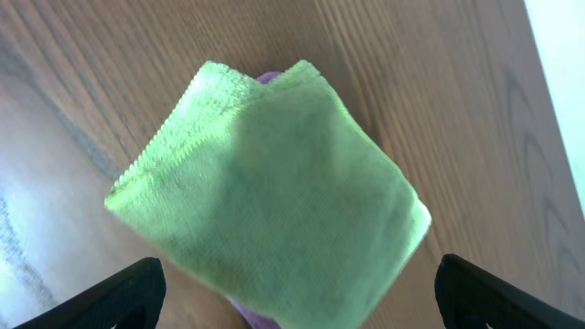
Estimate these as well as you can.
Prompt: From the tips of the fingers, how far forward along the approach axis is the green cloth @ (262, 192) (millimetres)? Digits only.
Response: 53

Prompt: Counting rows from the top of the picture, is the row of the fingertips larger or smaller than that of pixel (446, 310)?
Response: smaller

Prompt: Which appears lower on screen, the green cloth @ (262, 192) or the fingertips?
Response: the fingertips

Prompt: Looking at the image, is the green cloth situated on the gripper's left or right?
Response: left

